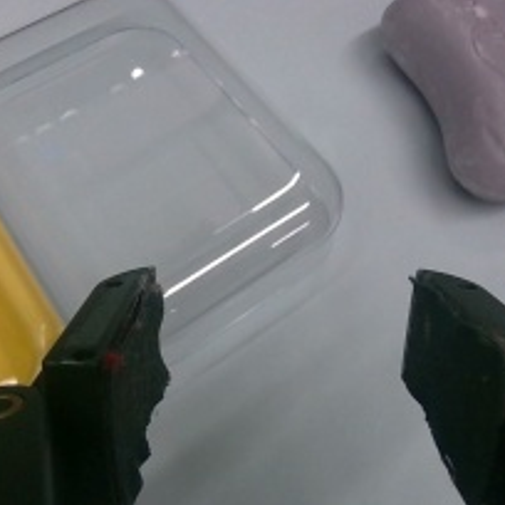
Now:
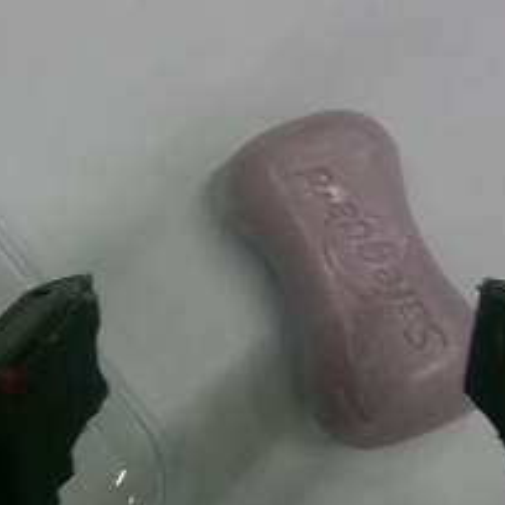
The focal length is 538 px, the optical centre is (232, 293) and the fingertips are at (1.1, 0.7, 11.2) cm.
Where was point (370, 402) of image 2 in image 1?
out of view
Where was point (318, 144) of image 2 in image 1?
out of view
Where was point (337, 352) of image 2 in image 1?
[485, 109]
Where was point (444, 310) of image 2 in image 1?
out of view
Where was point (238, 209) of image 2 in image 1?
[398, 31]
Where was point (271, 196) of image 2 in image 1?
[429, 13]
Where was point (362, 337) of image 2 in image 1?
out of view
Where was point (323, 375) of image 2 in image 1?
[469, 131]
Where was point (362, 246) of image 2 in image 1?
[502, 44]
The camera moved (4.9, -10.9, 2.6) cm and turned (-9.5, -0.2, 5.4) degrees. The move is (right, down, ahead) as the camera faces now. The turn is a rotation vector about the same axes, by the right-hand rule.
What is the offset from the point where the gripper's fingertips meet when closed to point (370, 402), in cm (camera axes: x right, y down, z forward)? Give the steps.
Match in image 1: out of view, so can't triangulate
Depth by eye ≈ 13.1 cm
Right of the camera = (x - centre x) × depth / focal length = (370 - 232) × 13.1 / 538 = 3.4 cm
Down from the camera = (y - centre y) × depth / focal length = (402 - 293) × 13.1 / 538 = 2.7 cm
Offset = (right, down, depth) - fingertips = (3.4, 2.7, 13.1) - (1.1, 0.7, 11.2) = (2.3, 2.0, 1.9) cm
Between the fingers? no
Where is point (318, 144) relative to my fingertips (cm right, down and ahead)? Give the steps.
Match in image 1: out of view, so can't triangulate
Depth by eye ≈ 14.6 cm
Right of the camera = (x - centre x) × depth / focal length = (318 - 232) × 14.6 / 538 = 2.3 cm
Down from the camera = (y - centre y) × depth / focal length = (144 - 293) × 14.6 / 538 = -4.0 cm
Offset = (right, down, depth) - fingertips = (2.3, -4.0, 14.6) - (1.1, 0.7, 11.2) = (1.2, -4.7, 3.4) cm
Between the fingers? no
